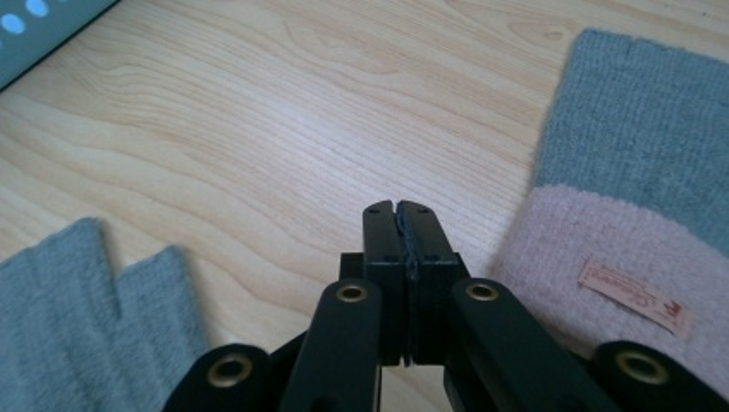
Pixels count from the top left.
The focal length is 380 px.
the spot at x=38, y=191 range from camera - 17.5 centimetres
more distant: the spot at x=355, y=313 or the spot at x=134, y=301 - the spot at x=134, y=301
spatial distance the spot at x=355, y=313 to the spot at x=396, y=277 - 1.5 centimetres
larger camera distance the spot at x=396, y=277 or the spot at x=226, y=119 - the spot at x=226, y=119
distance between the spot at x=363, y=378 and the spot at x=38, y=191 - 20.1 centimetres
